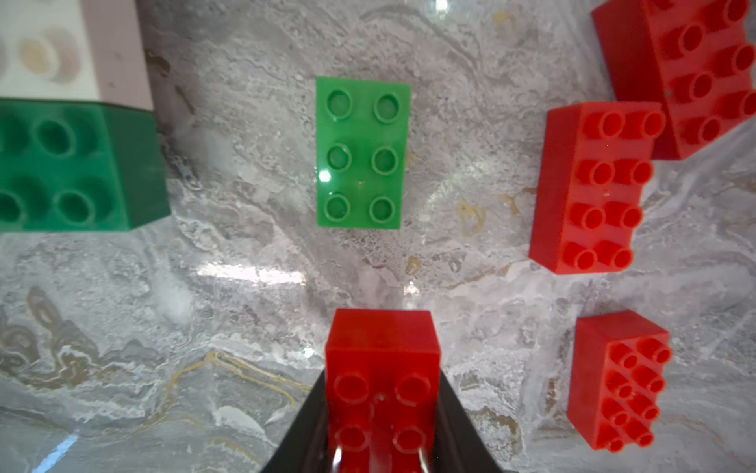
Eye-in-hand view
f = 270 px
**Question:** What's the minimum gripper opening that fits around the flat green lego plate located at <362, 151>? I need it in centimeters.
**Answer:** 3.1

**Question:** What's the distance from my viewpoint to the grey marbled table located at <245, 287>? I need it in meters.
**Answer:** 0.123

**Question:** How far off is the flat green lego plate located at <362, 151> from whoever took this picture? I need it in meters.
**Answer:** 0.092

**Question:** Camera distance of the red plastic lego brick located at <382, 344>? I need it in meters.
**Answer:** 0.073

